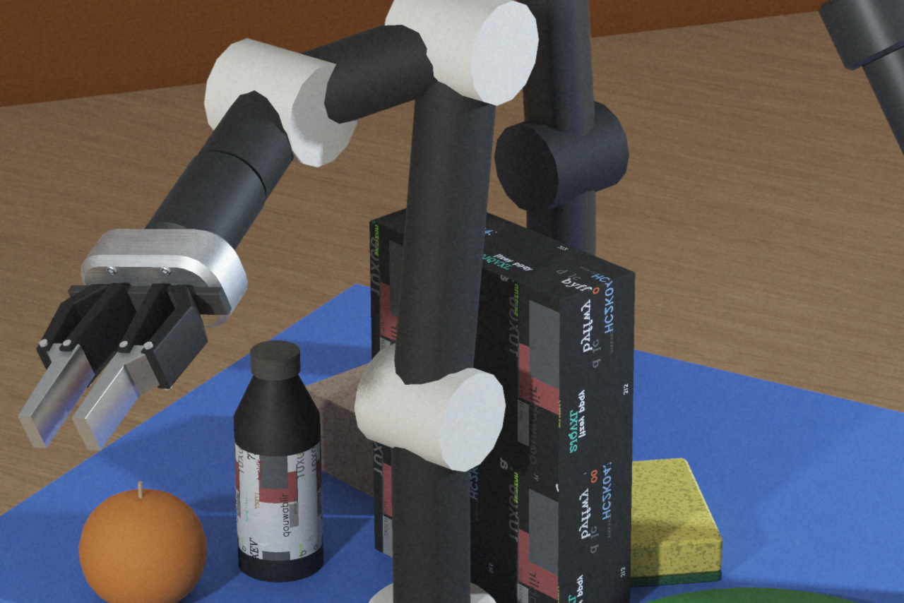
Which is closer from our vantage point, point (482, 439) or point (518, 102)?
point (482, 439)

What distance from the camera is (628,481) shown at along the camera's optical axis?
2174mm

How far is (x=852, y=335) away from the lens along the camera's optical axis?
4491 mm

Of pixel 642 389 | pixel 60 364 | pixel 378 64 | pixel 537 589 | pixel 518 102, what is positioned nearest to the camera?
pixel 60 364

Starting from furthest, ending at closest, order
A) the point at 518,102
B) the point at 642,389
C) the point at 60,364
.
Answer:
the point at 518,102
the point at 642,389
the point at 60,364

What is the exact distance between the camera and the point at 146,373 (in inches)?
73.79

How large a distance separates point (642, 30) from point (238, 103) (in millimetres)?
3524

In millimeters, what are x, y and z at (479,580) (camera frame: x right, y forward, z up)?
(16, 2214, -168)

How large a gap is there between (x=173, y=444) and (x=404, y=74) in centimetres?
49.2

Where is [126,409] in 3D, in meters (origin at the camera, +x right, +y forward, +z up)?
(-0.166, 1.869, -0.055)

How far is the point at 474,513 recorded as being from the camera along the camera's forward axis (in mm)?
2199

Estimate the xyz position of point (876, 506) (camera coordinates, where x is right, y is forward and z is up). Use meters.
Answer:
(0.270, 2.334, -0.130)

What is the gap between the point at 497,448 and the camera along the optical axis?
7.102 ft

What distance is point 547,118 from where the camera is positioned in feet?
7.924

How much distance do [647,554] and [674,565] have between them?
0.063ft

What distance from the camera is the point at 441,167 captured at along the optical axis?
2.030 m

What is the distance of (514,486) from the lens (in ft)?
7.096

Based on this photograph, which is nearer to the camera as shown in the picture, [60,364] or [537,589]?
[60,364]

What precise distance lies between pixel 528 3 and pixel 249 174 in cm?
46.9

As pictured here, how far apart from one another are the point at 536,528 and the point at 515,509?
1.9 cm

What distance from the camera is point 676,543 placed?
2.229 meters

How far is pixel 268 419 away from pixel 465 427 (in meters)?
0.178

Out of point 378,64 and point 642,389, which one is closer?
point 378,64
